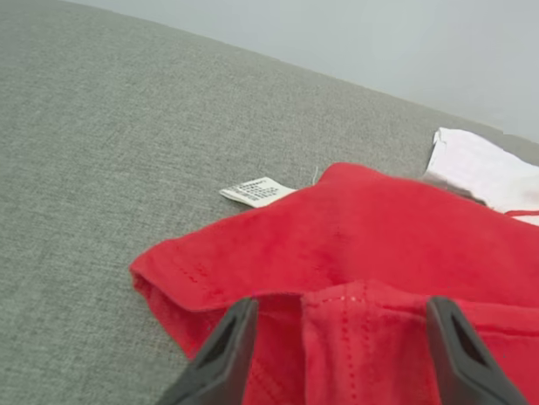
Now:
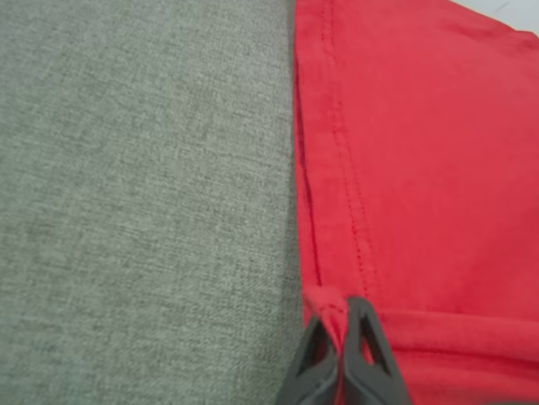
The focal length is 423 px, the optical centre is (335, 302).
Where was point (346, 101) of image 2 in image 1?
hidden
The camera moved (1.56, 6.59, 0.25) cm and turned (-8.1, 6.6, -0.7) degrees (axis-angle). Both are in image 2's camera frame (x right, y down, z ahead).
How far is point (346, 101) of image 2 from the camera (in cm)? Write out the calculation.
Match in image 1: hidden, so can't triangulate
Depth ≈ 17.6 cm
